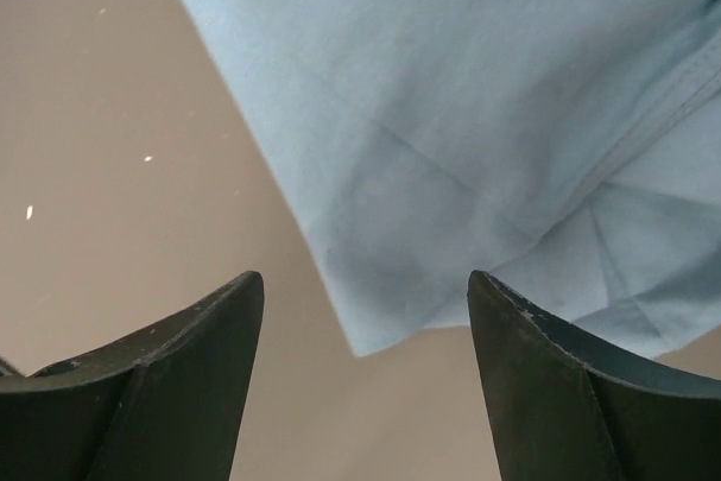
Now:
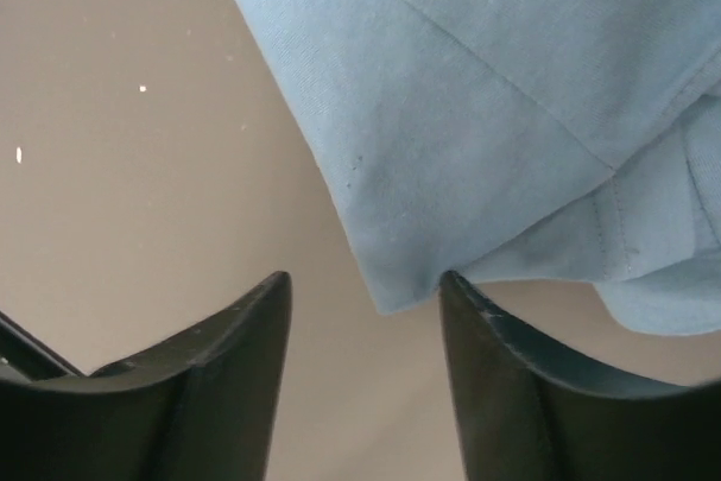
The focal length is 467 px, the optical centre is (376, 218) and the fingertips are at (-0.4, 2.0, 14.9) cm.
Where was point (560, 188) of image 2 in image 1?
[495, 255]
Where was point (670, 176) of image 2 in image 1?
[583, 243]
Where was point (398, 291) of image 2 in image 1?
[369, 336]
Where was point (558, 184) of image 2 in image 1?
[495, 250]
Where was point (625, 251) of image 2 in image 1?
[553, 303]
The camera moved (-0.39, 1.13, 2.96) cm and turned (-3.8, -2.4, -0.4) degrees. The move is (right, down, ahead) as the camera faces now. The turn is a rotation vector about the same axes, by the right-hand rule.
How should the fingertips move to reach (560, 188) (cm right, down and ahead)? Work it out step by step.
In image 1: (495, 255)
Lens distortion: small
With the camera's turn undone = (495, 255) rotated by (3.8, 2.4, 0.4) degrees = (516, 225)
Parallax in x = 516 - 560 = -44 px
Pixels from centre = 516 - 376 = 140 px
Depth = (focal length · move right - pixels from centre · move ahead) / parallax = (467 · (-0.39) - 140 · 2.96) / (-44) = (-182.13 - 414.4) / (-44) = -596.53 / (-44) = 13.6 cm
Right of the camera = (x - centre x) · depth / focal length = (560 - 376) · 13.6 / 467 = 5.4 cm
Down from the camera = (y - centre y) · depth / focal length = (188 - 218) · 13.6 / 467 = -0.9 cm
From the fingertips = (right, down, depth) - fingertips = (5.4, -0.9, 13.6) - (-0.4, 2.0, 14.9) = (5.8, -2.9, -1.3) cm
Between the fingers? no
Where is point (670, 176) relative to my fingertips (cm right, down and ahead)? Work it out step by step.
In image 1: (583, 243)
Lens distortion: small
With the camera's turn undone = (583, 243) rotated by (3.8, 2.4, 0.4) degrees = (606, 214)
Parallax in x = 606 - 670 = -64 px
Pixels from centre = 606 - 376 = 230 px
Depth = (focal length · move right - pixels from centre · move ahead) / parallax = (467 · (-0.39) - 230 · 2.96) / (-64) = (-182.13 - 680.8) / (-64) = -862.93 / (-64) = 13.5 cm
Right of the camera = (x - centre x) · depth / focal length = (670 - 376) · 13.5 / 467 = 8.5 cm
Down from the camera = (y - centre y) · depth / focal length = (176 - 218) · 13.5 / 467 = -1.2 cm
From the fingertips = (right, down, depth) - fingertips = (8.5, -1.2, 13.5) - (-0.4, 2.0, 14.9) = (8.9, -3.2, -1.4) cm
Between the fingers? no
